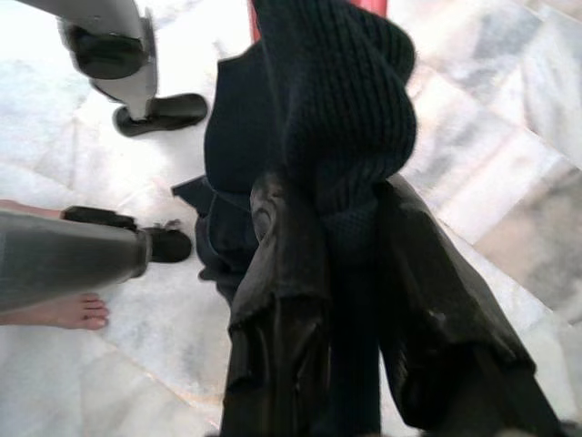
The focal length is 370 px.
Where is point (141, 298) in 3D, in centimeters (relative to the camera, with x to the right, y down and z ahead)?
(-30.7, 17.6, 75.6)

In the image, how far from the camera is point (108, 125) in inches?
30.65

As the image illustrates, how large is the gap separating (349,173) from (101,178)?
32.19 inches

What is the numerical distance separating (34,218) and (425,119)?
2.507 feet

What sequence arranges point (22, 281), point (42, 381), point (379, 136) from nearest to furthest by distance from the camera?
point (379, 136), point (22, 281), point (42, 381)

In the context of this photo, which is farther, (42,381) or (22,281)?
(42,381)

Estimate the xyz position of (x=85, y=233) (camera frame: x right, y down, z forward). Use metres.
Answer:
(-0.187, 0.019, 0.334)

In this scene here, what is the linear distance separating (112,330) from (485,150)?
0.888 metres

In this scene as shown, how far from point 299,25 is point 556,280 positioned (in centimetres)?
97.7

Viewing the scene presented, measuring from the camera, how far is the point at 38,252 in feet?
0.895

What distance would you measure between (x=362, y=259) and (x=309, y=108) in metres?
0.029

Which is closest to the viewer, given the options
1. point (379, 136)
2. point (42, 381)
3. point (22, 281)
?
point (379, 136)

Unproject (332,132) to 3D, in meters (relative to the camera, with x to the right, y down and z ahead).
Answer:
(0.007, -0.014, 0.066)

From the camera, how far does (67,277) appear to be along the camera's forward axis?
0.309 meters

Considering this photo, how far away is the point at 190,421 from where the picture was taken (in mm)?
747

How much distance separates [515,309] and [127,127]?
0.906 m

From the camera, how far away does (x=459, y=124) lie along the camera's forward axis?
0.829 meters

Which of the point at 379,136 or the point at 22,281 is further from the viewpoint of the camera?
the point at 22,281

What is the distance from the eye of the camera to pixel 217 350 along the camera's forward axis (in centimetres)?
75.9

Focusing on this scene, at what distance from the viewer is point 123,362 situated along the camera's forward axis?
744 mm

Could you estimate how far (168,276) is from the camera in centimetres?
76.2

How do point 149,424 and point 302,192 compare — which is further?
point 149,424

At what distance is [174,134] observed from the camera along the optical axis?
2.549ft
